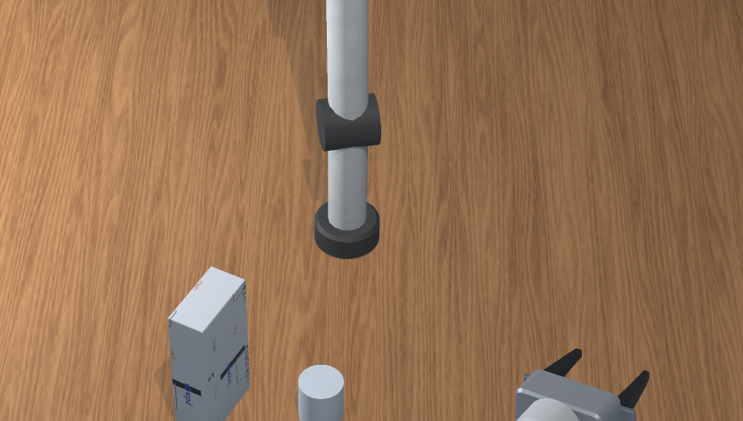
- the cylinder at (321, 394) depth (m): 2.1
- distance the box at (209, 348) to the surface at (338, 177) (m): 0.3
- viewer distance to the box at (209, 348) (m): 2.1
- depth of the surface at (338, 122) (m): 2.2
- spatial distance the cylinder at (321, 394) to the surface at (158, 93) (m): 0.6
